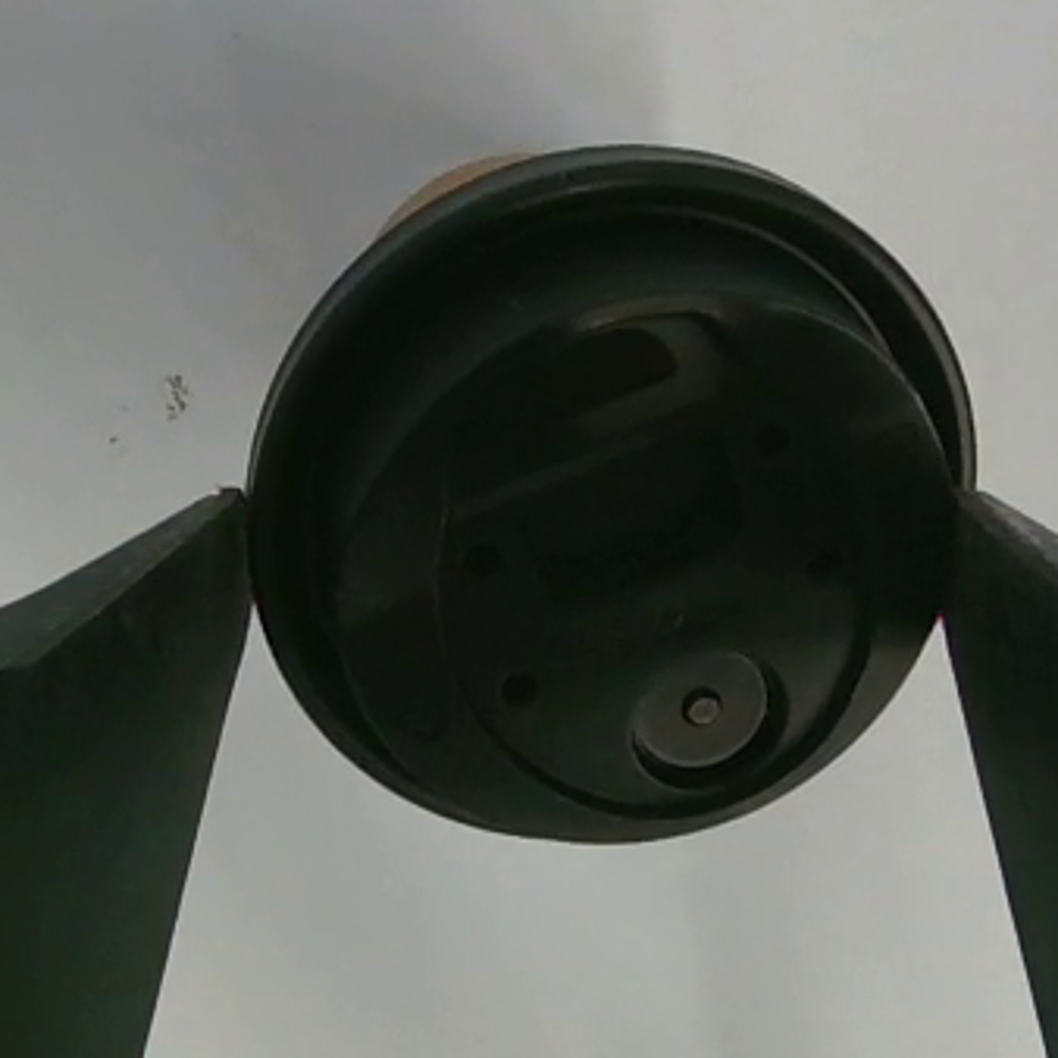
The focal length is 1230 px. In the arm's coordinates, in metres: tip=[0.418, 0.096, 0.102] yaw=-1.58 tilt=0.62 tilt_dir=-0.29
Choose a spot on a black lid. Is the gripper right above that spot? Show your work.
Black lid: pixel (599, 499)
Spot straight below the gripper: (590, 524)
Error right in the picture ≈ -0.002 m
Error up in the picture ≈ 0.011 m
Picture right, in the arm's axes = (cos(yaw), sin(yaw)) = (cos(-1.58), sin(-1.58)) = (-0.009, -1.000)
Picture up, in the arm's axes = (-sin(yaw), cos(yaw)) = (1.000, -0.009)
Move = error right × picture right + error up × picture up = -0.002 × (-0.009, -1.000) + 0.011 × (1.000, -0.009) = (0.011, 0.002) m
New position = tip + move = (0.418, 0.096) + (0.011, 0.002) = (0.429, 0.098) m
Distance to move = √(0.011² + 0.002²) = 0.011 m
Lined up (within 0.02 m)? 0.011 < 0.02, so yes
